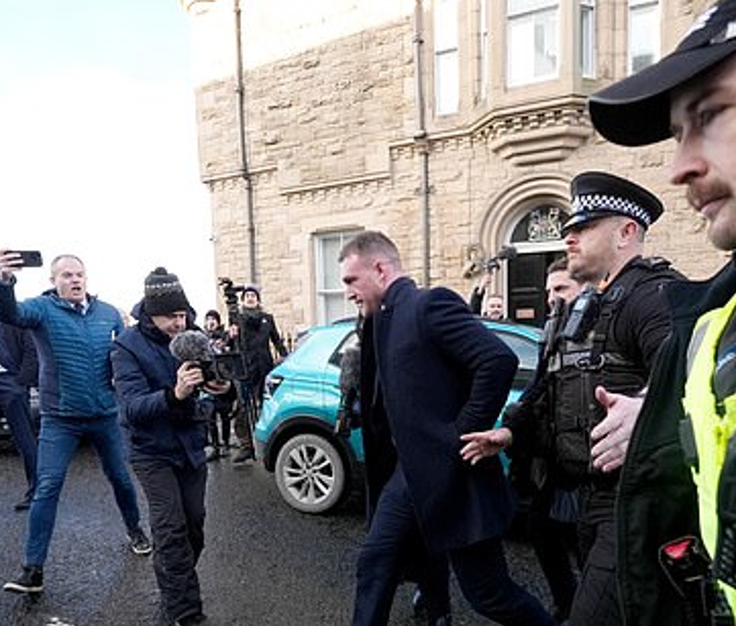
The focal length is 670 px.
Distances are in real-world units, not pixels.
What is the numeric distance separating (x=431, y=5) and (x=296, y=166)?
11.7 ft

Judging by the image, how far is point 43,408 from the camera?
4.10 meters

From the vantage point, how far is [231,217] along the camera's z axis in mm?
14114

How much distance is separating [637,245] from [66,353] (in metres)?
3.31

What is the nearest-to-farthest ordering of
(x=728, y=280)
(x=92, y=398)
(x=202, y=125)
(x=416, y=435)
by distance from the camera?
(x=728, y=280)
(x=416, y=435)
(x=92, y=398)
(x=202, y=125)

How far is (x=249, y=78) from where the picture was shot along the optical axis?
13.8 m

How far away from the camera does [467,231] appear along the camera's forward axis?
1139cm

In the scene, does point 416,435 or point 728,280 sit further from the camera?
point 416,435

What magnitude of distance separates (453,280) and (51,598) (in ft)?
28.6

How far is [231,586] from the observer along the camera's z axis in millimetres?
3923

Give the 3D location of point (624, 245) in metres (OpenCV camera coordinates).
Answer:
(0.97, -0.24, 2.60)

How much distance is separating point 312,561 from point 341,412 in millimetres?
1362

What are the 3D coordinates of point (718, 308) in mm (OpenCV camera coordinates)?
(672, -3, 1299)

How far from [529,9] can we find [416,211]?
3397 mm

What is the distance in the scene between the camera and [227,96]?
1412 cm

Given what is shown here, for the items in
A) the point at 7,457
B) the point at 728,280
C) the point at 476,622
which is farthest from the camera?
the point at 7,457

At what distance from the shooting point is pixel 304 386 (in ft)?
17.9

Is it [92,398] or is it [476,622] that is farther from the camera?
[92,398]

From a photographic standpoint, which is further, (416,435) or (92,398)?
(92,398)

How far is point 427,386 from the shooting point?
2.66 metres

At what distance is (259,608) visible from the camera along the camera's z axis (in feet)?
11.8

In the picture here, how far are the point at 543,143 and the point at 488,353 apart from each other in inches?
336

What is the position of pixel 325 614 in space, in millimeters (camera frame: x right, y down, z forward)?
(-239, 1676, 3518)
